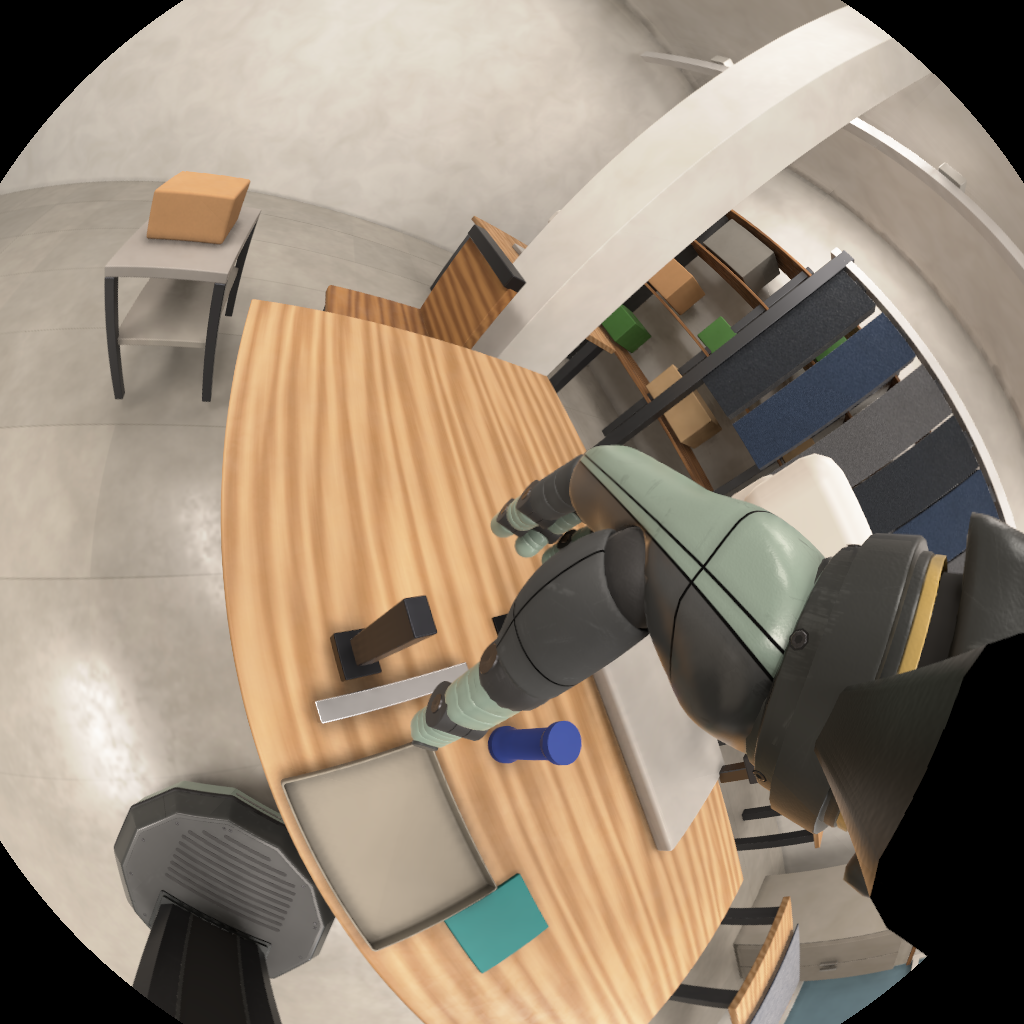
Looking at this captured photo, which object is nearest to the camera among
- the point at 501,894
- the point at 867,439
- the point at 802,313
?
the point at 501,894

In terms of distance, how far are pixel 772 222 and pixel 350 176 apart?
4169 millimetres

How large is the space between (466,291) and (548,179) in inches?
132.99

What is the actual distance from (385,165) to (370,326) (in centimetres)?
330.5

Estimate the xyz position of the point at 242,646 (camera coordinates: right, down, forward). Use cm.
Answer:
(-31.8, 15.9, 33.1)

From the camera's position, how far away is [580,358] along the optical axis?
224.5cm

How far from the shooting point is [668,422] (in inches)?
107.95

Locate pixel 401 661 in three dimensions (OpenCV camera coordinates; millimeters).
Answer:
(-150, 203, 456)

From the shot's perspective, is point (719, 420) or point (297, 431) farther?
point (719, 420)

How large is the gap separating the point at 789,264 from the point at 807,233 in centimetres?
94.5

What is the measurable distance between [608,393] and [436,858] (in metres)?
4.13

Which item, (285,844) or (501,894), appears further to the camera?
(285,844)

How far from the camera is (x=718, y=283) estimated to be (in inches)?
109.79

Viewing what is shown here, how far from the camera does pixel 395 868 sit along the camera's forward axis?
283 millimetres

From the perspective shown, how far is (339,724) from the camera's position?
36.0 cm

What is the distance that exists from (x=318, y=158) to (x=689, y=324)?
398.0cm

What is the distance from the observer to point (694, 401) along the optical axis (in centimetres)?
255.9

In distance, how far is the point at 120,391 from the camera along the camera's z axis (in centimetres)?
73.3

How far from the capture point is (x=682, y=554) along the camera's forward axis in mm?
75

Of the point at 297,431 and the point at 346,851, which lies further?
the point at 297,431

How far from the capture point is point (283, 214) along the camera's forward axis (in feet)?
6.39

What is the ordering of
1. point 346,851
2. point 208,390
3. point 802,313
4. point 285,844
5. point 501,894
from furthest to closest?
point 802,313 → point 208,390 → point 285,844 → point 501,894 → point 346,851

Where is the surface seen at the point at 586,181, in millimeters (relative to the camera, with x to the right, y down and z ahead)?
(853, -3785, 2933)
